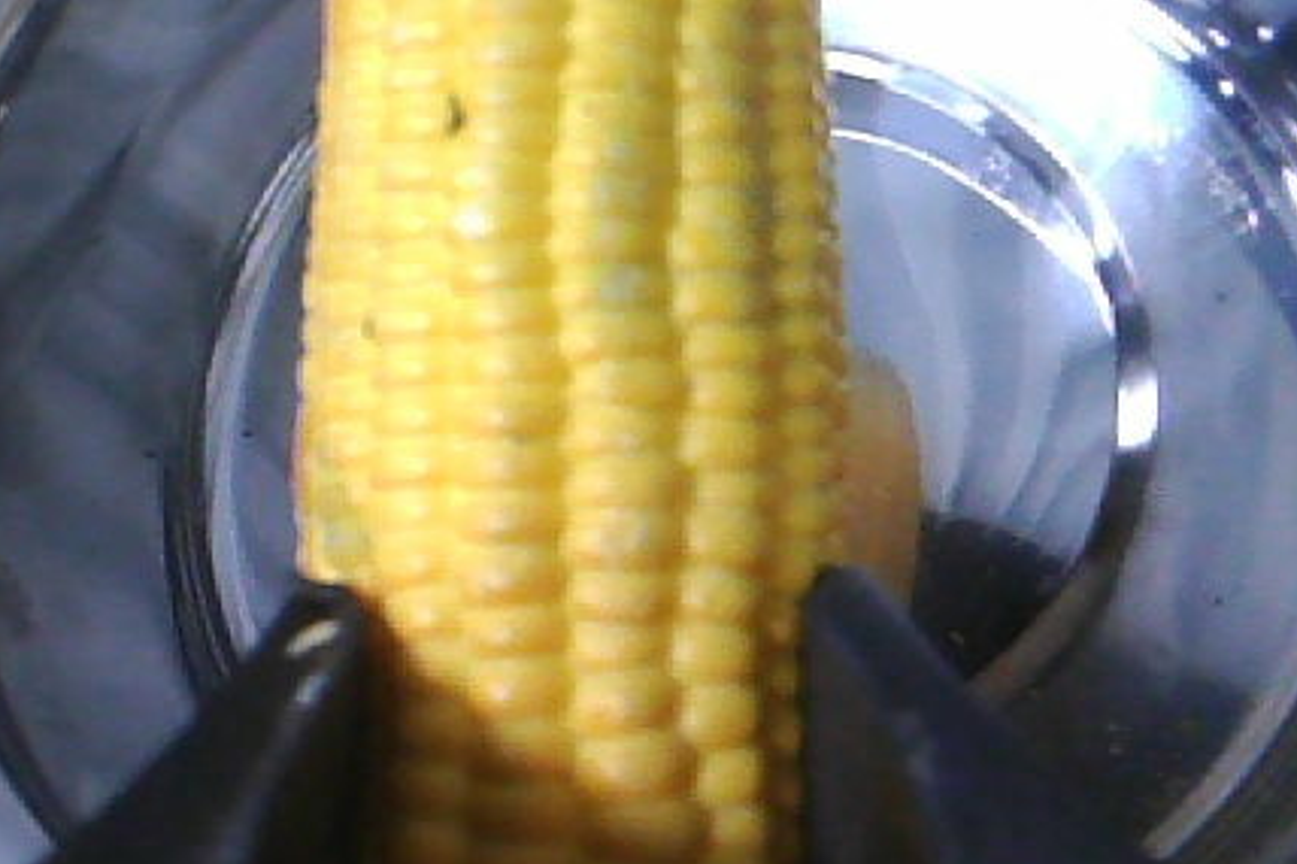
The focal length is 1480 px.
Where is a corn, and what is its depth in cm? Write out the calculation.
Location: (574, 365)
Endpoints: (307, 312), (837, 312)
Apparent size = 837 − 307 = 530 px
Real size ≈ 3.9 cm
Distance = focal length × real size ÷ apparent size = 1480 × 3.9 ÷ 530 = 10.9 cm
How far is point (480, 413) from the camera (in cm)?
9.9
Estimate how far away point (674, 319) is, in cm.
10.1
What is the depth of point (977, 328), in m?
0.28
